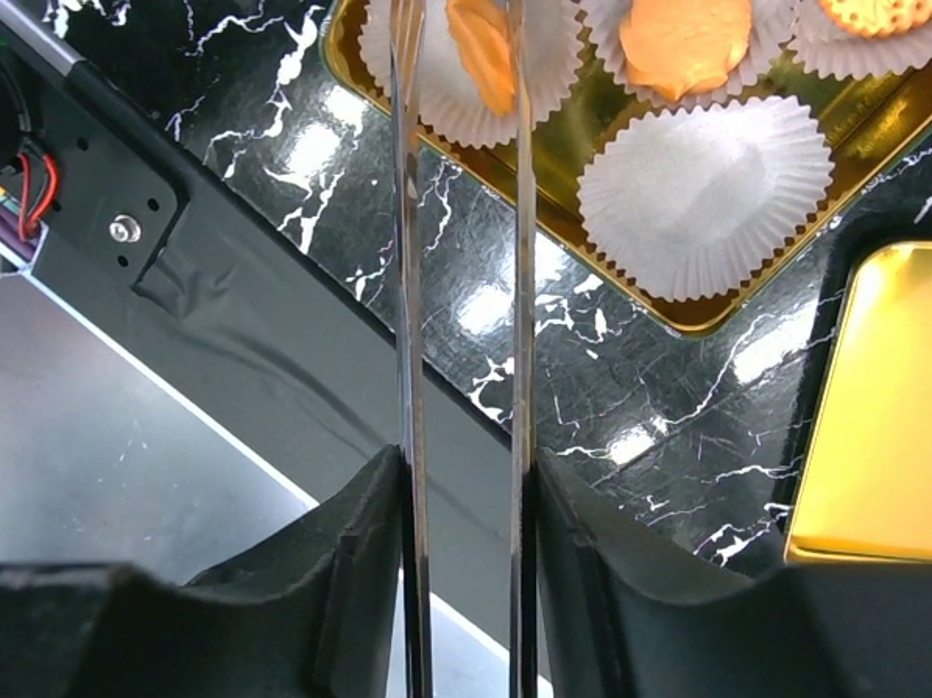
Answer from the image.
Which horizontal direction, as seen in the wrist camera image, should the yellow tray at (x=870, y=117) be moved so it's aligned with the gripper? left
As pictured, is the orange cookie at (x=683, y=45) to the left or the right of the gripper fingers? right
